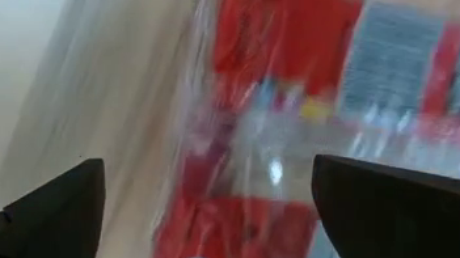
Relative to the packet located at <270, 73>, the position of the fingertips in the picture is lower.
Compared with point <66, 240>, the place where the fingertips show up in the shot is higher.
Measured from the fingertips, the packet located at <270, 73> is 3.8 cm away.
